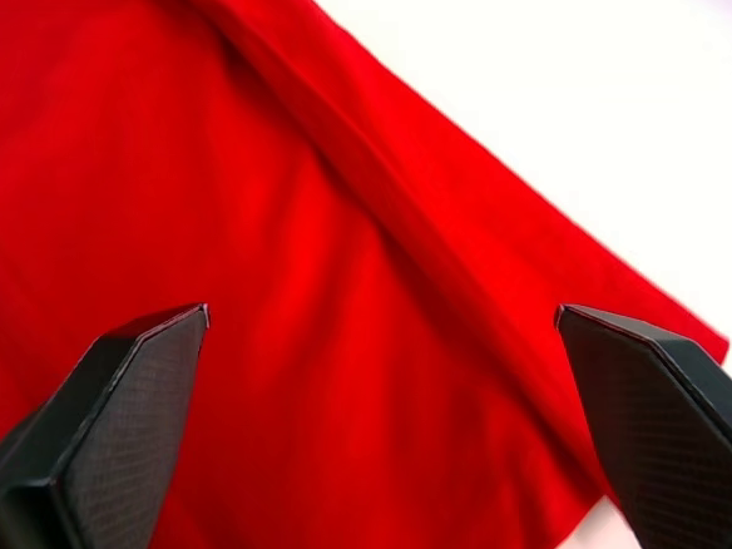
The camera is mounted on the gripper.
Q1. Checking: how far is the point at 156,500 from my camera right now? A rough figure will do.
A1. 8 cm

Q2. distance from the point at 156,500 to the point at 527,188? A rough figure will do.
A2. 18 cm

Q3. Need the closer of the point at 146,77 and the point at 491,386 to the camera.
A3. the point at 491,386

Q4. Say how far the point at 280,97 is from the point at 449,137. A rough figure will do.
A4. 7 cm

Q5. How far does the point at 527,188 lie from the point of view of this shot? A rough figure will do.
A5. 20 cm

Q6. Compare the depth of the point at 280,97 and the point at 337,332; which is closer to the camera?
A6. the point at 337,332

